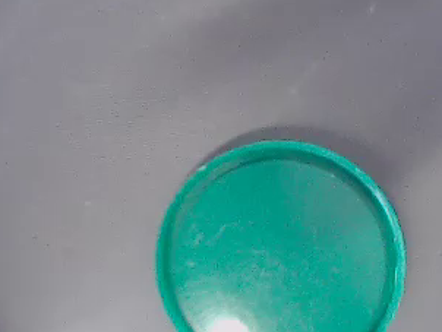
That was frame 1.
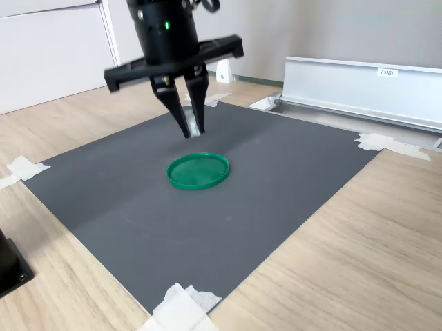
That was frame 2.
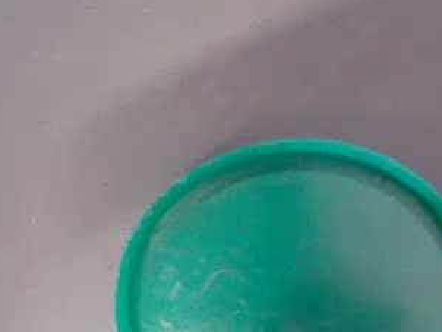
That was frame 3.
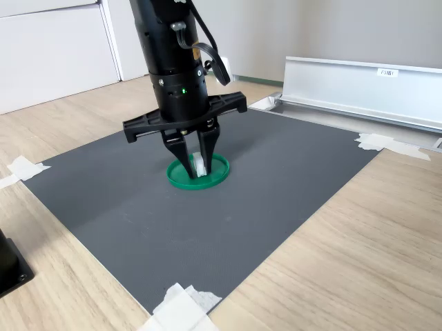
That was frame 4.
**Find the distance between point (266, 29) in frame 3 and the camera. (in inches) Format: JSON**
{"estimate_in": 3.7}

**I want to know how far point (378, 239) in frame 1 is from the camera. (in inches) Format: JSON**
{"estimate_in": 5.3}

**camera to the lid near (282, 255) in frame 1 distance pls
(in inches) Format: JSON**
{"estimate_in": 5.4}

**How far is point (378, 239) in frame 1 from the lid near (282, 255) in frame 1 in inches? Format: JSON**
{"estimate_in": 1.3}

